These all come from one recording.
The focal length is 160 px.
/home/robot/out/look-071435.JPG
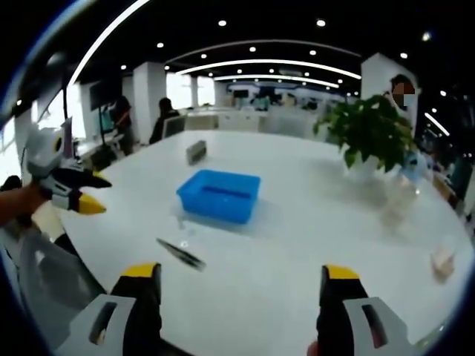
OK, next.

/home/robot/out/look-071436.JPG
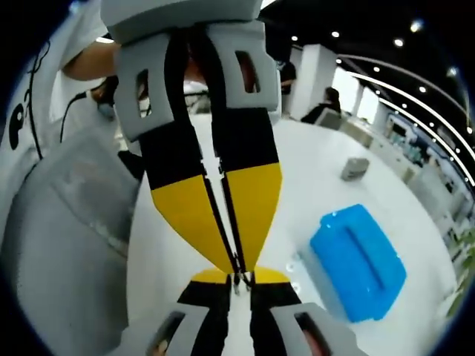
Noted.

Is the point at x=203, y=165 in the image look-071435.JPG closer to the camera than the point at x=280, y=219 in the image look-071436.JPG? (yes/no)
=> No.
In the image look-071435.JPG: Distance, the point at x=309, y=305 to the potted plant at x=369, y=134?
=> 18.5 inches.
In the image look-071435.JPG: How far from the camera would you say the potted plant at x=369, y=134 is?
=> 12.9 inches.
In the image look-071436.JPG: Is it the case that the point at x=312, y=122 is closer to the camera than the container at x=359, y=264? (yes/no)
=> No.
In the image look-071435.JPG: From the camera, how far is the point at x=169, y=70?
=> 141.6 inches.
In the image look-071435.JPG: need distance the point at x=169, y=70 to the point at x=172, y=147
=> 193.6 inches.
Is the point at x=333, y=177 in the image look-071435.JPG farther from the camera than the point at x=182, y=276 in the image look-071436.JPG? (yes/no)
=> Yes.
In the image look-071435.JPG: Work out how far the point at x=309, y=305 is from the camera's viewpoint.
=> 6.6 inches.
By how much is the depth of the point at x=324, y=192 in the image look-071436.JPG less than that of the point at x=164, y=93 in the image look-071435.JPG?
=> 114.9 inches.
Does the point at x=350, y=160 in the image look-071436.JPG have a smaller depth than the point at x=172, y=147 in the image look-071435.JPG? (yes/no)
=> Yes.
